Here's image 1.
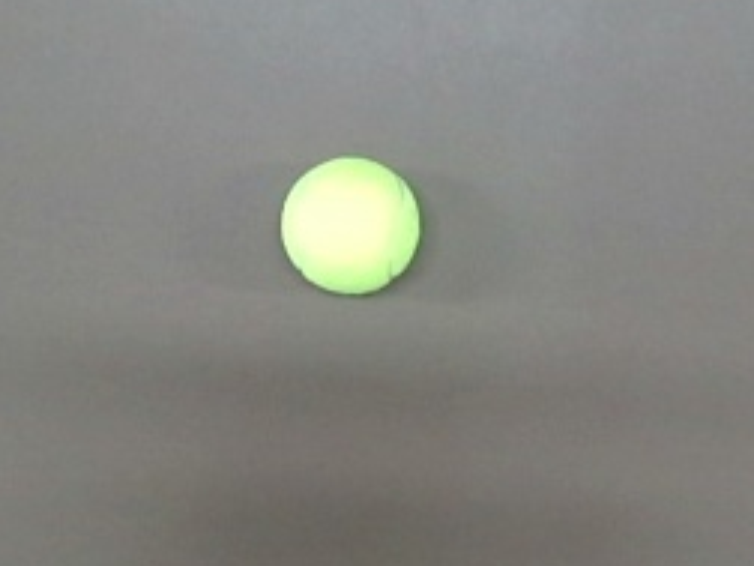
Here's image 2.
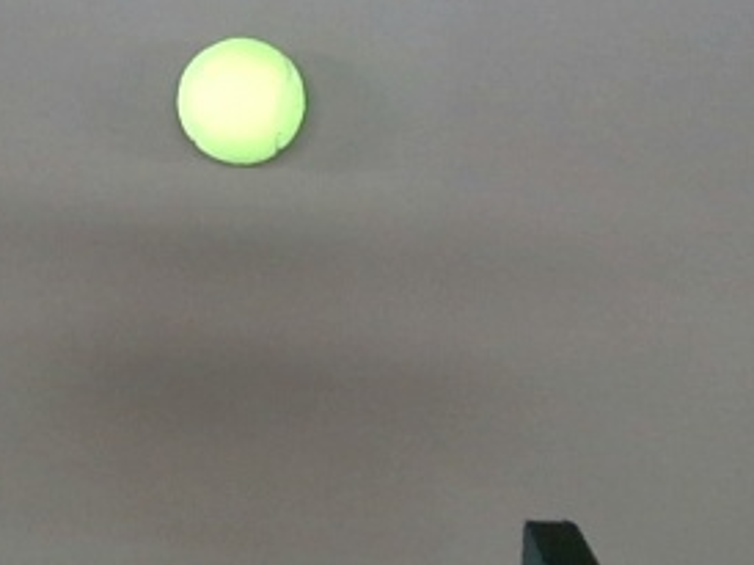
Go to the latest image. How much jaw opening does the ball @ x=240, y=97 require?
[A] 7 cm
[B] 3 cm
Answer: [A] 7 cm
